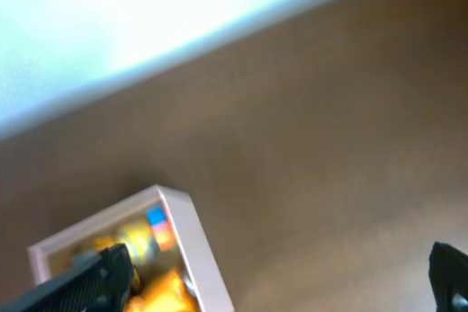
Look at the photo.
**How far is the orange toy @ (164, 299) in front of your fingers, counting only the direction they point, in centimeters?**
19.5 cm

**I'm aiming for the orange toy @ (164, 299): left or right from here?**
left

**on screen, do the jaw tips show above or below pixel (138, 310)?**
above

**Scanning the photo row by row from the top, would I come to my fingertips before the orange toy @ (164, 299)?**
yes

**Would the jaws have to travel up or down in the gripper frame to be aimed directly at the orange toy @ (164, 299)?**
down

